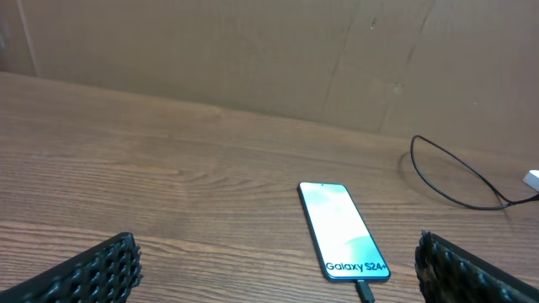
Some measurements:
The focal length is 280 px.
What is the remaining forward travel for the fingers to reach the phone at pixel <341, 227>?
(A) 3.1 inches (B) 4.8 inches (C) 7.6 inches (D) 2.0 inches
C
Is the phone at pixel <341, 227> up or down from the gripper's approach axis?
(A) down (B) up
A
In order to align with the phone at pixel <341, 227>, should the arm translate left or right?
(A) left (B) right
B
